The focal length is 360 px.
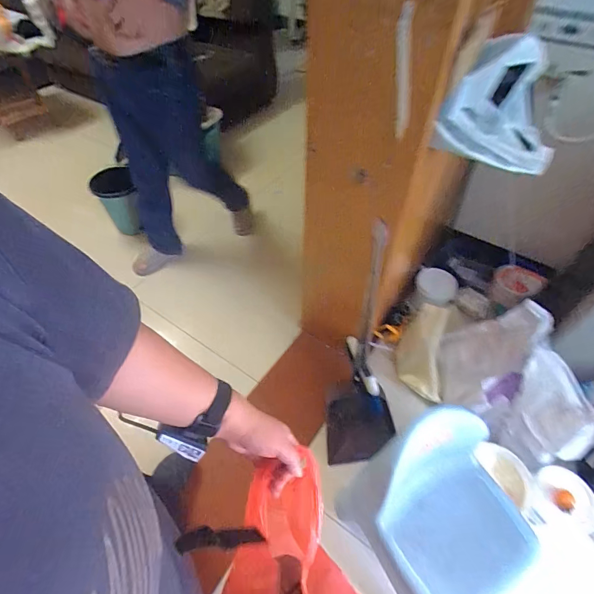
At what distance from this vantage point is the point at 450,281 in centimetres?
152.0

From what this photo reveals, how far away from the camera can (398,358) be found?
1.439 meters

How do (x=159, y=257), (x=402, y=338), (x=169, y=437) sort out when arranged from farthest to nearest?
1. (x=159, y=257)
2. (x=402, y=338)
3. (x=169, y=437)

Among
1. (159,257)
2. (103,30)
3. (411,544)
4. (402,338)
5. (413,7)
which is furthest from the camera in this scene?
(159,257)

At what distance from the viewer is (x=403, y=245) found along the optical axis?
1407 mm

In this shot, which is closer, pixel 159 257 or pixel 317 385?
pixel 317 385

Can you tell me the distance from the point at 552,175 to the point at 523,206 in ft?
0.506

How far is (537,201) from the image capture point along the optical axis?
142.7cm

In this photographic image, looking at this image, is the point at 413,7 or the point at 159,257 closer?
the point at 413,7

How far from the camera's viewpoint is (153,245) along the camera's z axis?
1.872 meters

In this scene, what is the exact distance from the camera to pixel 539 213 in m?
1.444

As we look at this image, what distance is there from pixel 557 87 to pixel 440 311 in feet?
2.695

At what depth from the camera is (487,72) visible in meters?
0.743

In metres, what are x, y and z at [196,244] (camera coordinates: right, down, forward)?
(-0.517, -0.265, 1.845)

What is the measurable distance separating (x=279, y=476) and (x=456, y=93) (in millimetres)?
803

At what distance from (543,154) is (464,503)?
810mm

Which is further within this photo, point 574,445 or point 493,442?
point 493,442

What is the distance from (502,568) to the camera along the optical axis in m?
0.812

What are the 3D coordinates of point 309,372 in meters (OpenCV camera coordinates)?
(0.048, 0.302, 1.439)

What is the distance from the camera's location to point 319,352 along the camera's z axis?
56.91 inches

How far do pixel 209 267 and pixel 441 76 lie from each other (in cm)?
130.8

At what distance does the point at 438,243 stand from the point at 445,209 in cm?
18.1

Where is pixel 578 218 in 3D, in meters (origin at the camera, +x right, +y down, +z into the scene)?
(1.068, -0.298, 1.364)
